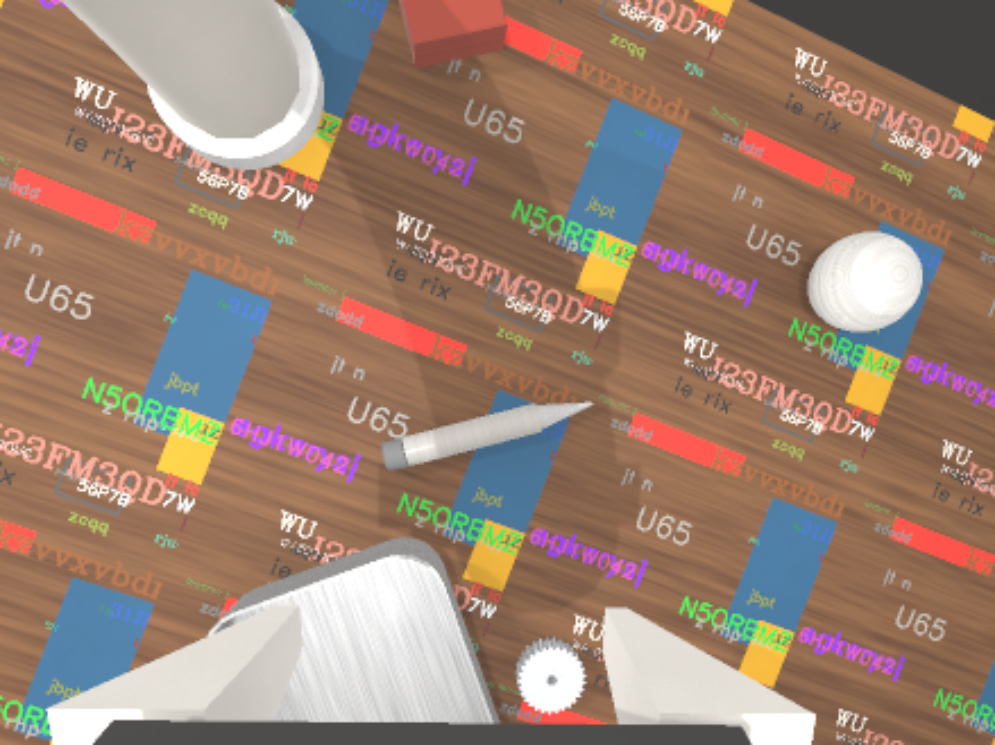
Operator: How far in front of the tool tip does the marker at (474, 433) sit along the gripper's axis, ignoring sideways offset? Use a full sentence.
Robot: Ignoring sideways offset, the marker at (474, 433) is ahead of the fingertips along the gripper's pointing direction by 18.8 cm.
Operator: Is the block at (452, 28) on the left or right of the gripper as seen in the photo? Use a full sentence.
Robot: The block at (452, 28) lies to the gripper's left.
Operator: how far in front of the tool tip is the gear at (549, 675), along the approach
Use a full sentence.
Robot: In the gripper's forward direction, the gap from the tips to the gear at (549, 675) measures 17.0 cm.
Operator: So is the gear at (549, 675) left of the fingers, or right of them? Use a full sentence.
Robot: Horizontally, the gear at (549, 675) is offset from the gripper to the right.
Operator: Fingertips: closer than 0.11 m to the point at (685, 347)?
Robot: No
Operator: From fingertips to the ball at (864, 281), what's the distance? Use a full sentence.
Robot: Distance from the claw tips to the ball at (864, 281) is estimated at 29.6 cm.
